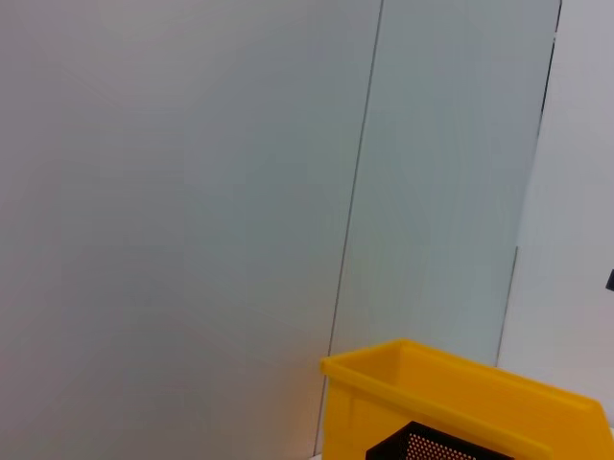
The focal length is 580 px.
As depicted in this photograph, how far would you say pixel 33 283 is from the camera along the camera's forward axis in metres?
0.35

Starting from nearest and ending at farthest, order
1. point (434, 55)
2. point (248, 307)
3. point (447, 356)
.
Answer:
1. point (248, 307)
2. point (447, 356)
3. point (434, 55)

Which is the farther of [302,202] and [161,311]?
[302,202]

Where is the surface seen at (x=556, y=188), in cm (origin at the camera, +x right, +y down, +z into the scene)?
(36.5, -6.4, 84.1)

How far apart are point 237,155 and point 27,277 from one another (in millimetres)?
169

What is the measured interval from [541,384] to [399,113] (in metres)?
0.28

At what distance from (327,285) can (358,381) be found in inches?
4.41

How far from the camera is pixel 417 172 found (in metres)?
0.62

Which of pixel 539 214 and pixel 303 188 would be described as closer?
pixel 303 188

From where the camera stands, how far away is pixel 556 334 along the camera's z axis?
84.9 cm

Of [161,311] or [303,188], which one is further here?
[303,188]

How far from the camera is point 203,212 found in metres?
0.43

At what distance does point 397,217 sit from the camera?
0.61 metres

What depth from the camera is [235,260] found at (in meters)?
0.45

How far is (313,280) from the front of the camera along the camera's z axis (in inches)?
20.62

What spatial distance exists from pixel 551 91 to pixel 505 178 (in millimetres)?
159

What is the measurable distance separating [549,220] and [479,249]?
15.2 centimetres

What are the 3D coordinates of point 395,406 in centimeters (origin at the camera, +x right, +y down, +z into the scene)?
(7.1, 13.0, 43.6)

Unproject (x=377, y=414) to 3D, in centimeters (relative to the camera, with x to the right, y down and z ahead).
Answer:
(5.8, 13.8, 44.6)

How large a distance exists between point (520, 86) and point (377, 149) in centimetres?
32.3

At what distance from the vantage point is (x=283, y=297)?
499mm

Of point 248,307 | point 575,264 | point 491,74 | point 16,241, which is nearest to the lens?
point 16,241

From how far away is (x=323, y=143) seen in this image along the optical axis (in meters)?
0.50
